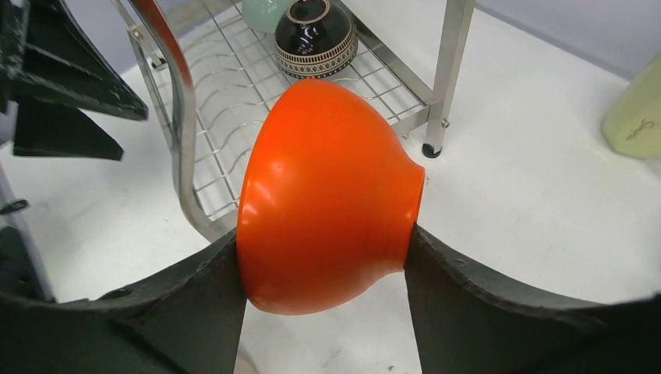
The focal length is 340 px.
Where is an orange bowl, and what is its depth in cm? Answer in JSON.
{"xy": [334, 182], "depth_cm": 11.4}
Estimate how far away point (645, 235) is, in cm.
34.0
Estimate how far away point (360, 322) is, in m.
0.33
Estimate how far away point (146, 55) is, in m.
0.49
